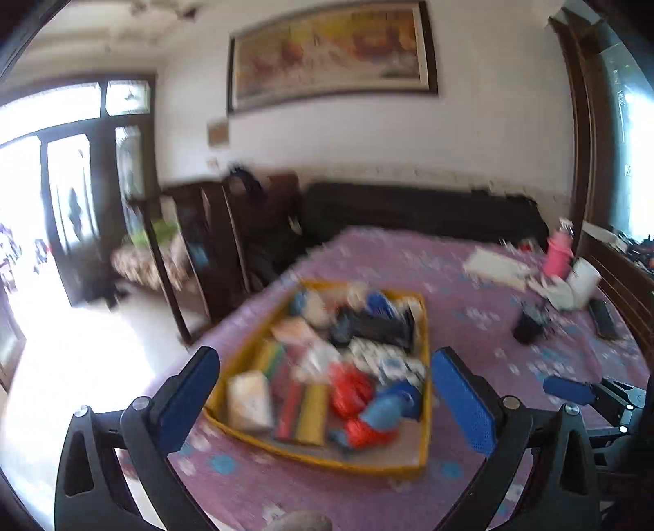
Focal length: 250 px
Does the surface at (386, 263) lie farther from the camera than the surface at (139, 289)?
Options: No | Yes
No
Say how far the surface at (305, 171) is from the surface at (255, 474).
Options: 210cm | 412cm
210cm
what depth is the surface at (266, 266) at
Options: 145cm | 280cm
145cm
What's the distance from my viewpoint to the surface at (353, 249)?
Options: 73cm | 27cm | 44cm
73cm
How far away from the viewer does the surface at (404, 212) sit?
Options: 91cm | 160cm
160cm
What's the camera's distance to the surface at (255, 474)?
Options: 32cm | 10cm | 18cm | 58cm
18cm
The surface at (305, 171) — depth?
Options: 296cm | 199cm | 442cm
199cm
